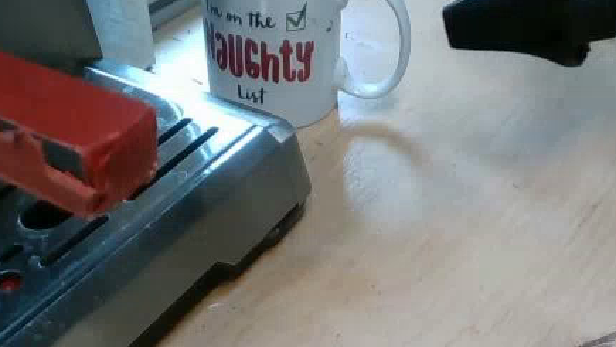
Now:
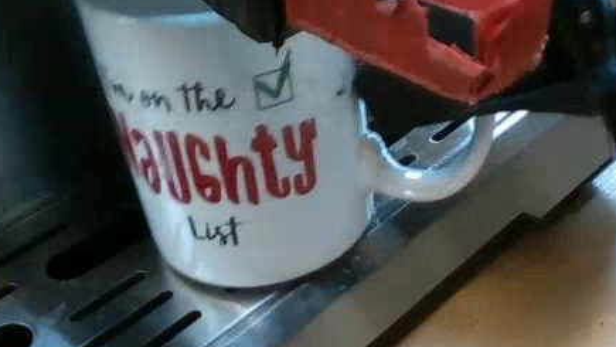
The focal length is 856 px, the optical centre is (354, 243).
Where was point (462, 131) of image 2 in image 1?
[154, 189]
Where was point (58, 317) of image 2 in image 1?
out of view
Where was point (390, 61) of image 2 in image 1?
[17, 181]
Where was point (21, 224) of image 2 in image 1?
out of view
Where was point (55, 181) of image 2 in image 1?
out of view
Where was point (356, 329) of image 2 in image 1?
out of view
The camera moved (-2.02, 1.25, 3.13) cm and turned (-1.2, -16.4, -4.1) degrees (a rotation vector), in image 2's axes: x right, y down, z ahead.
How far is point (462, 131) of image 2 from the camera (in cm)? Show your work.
Same point in image 1: (154, 189)
Lens distortion: small
With the camera's turn undone = (154, 189) rotated by (1.2, 16.4, 4.1) degrees = (407, 167)
Parallax in x = 407 - 462 = -55 px
Pixels from centre = 407 - 354 = 53 px
Depth = (focal length * move right - pixels from centre * move ahead) / parallax = (856 * (-2.02) - 53 * 3.13) / (-55) = (-1729.12 - 165.89) / (-55) = -1895.01 / (-55) = 34.5 cm
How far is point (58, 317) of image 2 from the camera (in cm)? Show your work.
Same point in image 1: out of view, so can't triangulate
Depth by eye: about 29.1 cm
